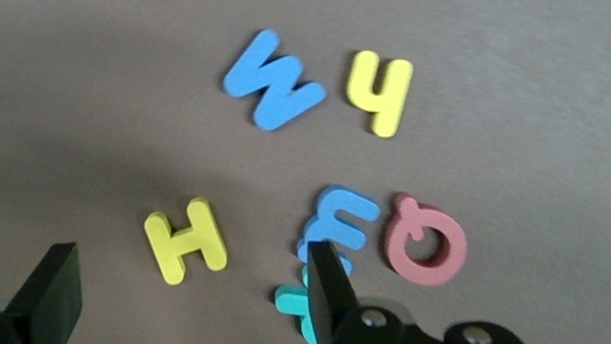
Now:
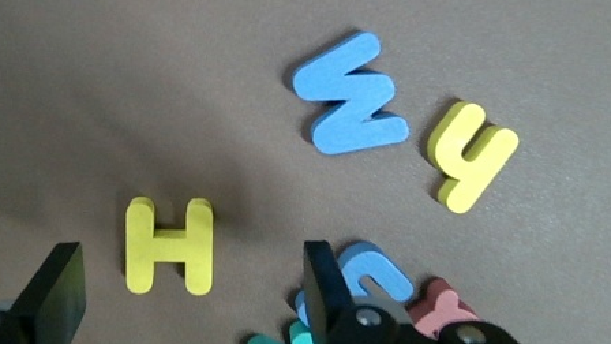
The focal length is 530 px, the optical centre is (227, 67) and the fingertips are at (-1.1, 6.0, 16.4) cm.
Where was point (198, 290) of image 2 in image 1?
[218, 266]
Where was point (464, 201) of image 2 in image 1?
[389, 126]
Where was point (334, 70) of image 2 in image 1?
[251, 66]
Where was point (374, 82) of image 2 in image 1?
[284, 64]
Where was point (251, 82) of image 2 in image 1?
[198, 98]
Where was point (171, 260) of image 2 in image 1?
[189, 250]
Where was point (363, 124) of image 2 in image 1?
[288, 98]
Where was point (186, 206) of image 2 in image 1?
[186, 207]
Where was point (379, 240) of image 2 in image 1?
[341, 180]
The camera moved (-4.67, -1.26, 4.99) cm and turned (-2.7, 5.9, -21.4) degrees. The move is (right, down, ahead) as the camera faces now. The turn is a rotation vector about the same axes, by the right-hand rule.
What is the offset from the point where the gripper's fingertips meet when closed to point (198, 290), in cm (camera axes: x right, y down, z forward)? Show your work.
In image 1: (218, 266)
Lens distortion: small
With the camera's turn undone = (218, 266) rotated by (2.7, -5.9, 21.4) degrees = (97, 214)
Disparity in x = 97 - 198 = -101 px
Pixels from centre = 97 - 227 = -130 px
Depth = (focal length * move right - pixels from centre * move ahead) / disparity = (530 * (-4.67) - (-130) * 4.99) / (-101) = (-2475.1 - (-648.7)) / (-101) = -1826.4 / (-101) = 18.1 cm
Right of the camera = (x - centre x) * depth / focal length = (198 - 227) * 18.1 / 530 = -1.0 cm
Down from the camera = (y - centre y) * depth / focal length = (290 - 67) * 18.1 / 530 = 7.6 cm
From the fingertips = (right, down, depth) - fingertips = (-1.0, 7.6, 18.1) - (-1.1, 6.0, 16.4) = (0.1, 1.6, 1.7) cm
Between the fingers? no
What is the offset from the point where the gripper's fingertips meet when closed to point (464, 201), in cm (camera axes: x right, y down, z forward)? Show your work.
In image 1: (389, 126)
Lens distortion: small
With the camera's turn undone = (389, 126) rotated by (2.7, -5.9, 21.4) degrees = (304, 144)
Disparity in x = 304 - 464 = -160 px
Pixels from centre = 304 - 227 = 77 px
Depth = (focal length * move right - pixels from centre * move ahead) / disparity = (530 * (-4.67) - 77 * 4.99) / (-160) = (-2475.1 - 384.23) / (-160) = -2859.33 / (-160) = 17.9 cm
Right of the camera = (x - centre x) * depth / focal length = (464 - 227) * 17.9 / 530 = 8.0 cm
Down from the camera = (y - centre y) * depth / focal length = (201 - 67) * 17.9 / 530 = 4.5 cm
From the fingertips = (right, down, depth) - fingertips = (8.0, 4.5, 17.9) - (-1.1, 6.0, 16.4) = (9.1, -1.5, 1.5) cm
Between the fingers? no
